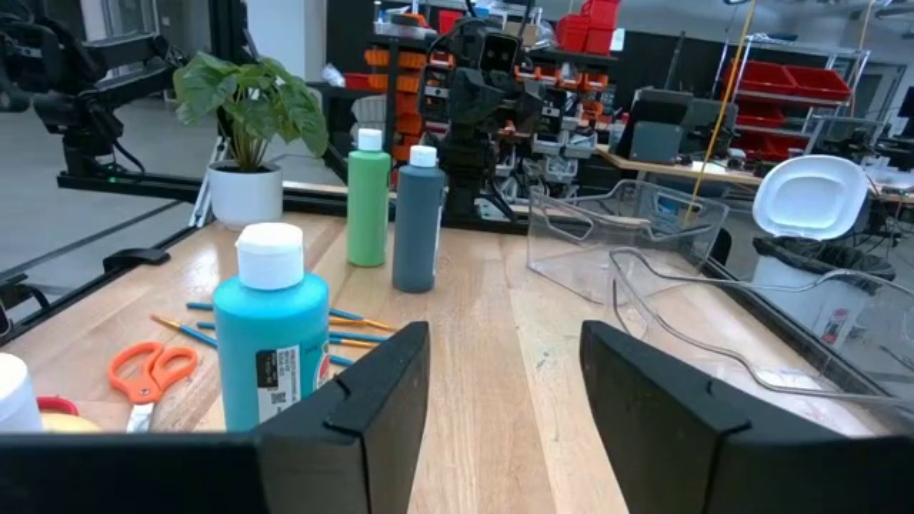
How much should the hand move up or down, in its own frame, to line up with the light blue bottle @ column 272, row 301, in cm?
down: 3.0

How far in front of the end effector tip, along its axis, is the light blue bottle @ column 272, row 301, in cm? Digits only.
8.1

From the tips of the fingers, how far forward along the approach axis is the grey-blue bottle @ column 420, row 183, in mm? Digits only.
377

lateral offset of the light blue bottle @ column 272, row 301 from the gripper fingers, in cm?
left: 9.1

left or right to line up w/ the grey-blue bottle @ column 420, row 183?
left

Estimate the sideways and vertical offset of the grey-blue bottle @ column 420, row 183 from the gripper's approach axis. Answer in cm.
left: 5.2, down: 3.9

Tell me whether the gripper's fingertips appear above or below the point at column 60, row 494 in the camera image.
above

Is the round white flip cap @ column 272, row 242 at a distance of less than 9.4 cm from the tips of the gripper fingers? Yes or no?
no

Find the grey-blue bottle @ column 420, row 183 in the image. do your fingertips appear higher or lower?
lower

